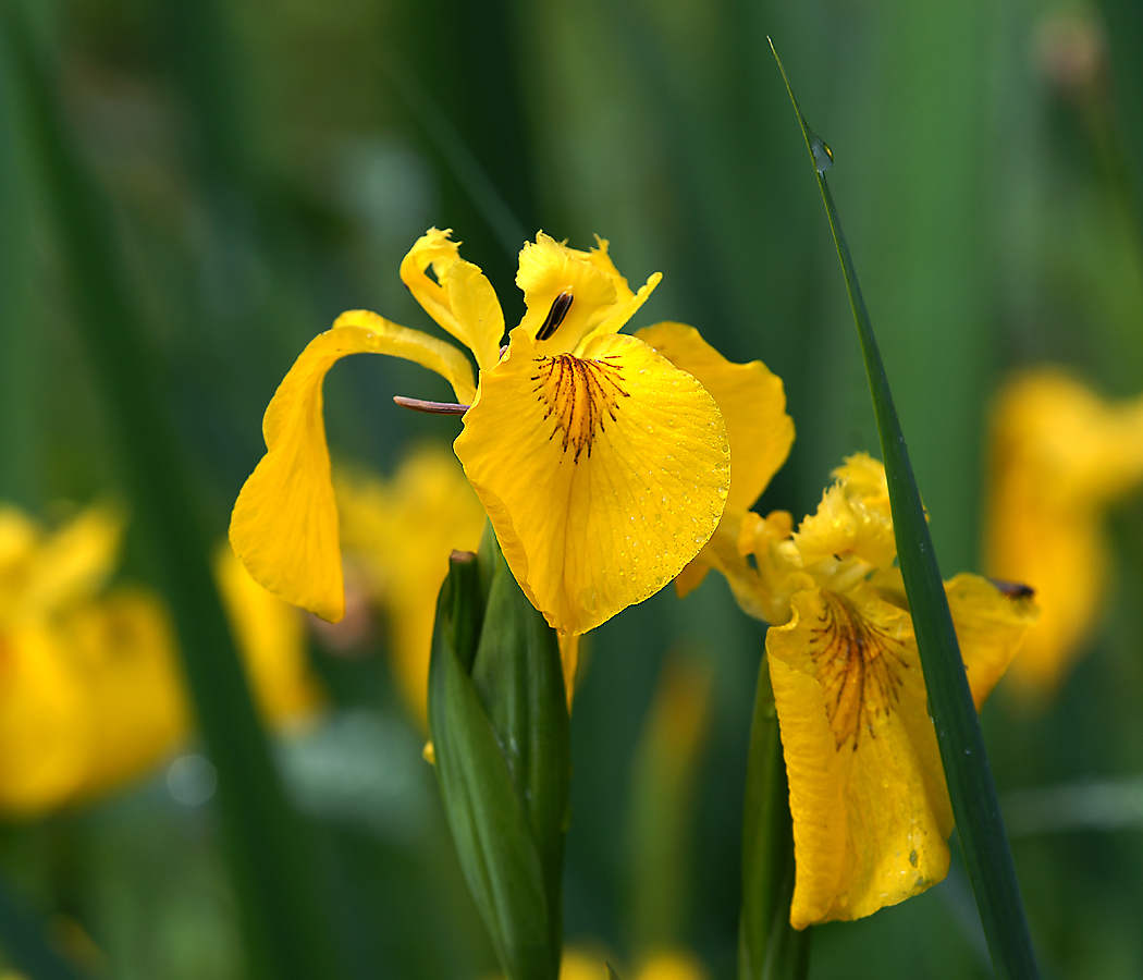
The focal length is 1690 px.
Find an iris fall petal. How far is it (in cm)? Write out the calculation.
Location: (595, 473)
Endpoints: (573, 356), (621, 608)
Size in the image = √((621 - 573)² + (608 - 356)²) = 257 px
Real size ≈ 3.6 cm
Depth = focal length · real size / size in the image = 1690 · 3.6 / 257 = 23.7 cm
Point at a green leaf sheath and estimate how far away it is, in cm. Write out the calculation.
Location: (527, 717)
Endpoints: (496, 549), (557, 943)
Size in the image = √((557 - 496)² + (943 - 549)²) = 399 px
Real size ≈ 6.2 cm
Depth = focal length · real size / size in the image = 1690 · 6.2 / 399 = 26.3 cm
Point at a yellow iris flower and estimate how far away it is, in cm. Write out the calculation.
Location: (526, 438)
Endpoints: (261, 458), (728, 420)
Size in the image = √((728 - 261)² + (458 - 420)²) = 469 px
Real size ≈ 6.7 cm
Depth = focal length · real size / size in the image = 1690 · 6.7 / 469 = 24.1 cm
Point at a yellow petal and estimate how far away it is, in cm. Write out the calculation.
Location: (858, 757)
Endpoints: (839, 597), (873, 910)
Size in the image = √((873 - 839)² + (910 - 597)²) = 315 px
Real size ≈ 4.6 cm
Depth = focal length · real size / size in the image = 1690 · 4.6 / 315 = 24.7 cm
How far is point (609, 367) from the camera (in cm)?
24.8
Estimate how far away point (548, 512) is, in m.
0.24
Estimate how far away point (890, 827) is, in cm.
24.7
